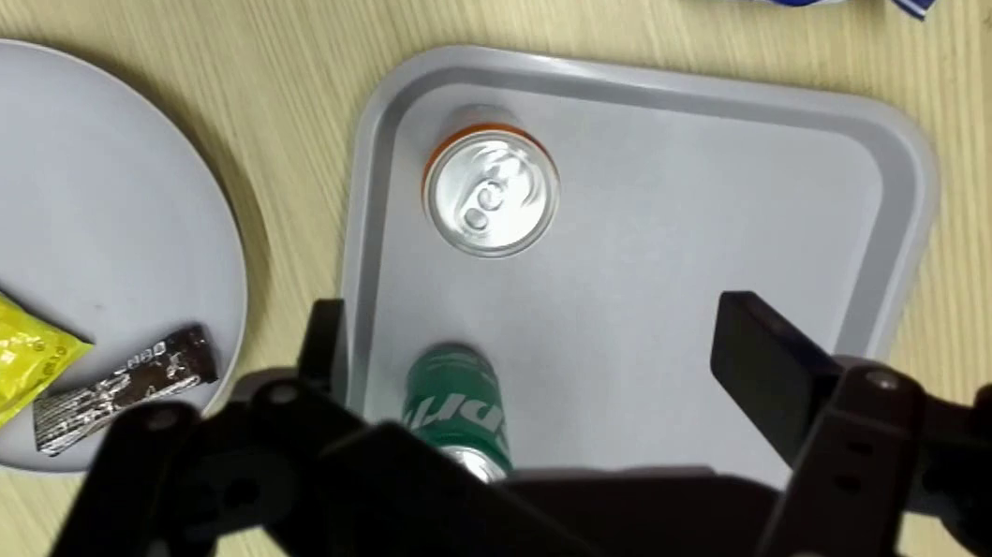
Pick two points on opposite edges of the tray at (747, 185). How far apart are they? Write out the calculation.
True size ~ 30.6 cm
Edges: (347, 237), (900, 309)
Apparent size = sqrt((900 - 347)**2 + (309 - 237)**2) = 558 px
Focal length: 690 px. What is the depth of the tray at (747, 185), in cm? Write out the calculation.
Depth = focal length * true size / apparent size = 690 * 30.6 / 558 = 37.8 cm
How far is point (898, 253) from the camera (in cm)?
36.6
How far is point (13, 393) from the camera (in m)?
0.40
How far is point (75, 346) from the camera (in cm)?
41.5
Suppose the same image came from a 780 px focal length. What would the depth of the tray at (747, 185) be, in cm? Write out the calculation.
Depth = focal length * true size / apparent size = 780 * 30.6 / 558 = 42.8 cm
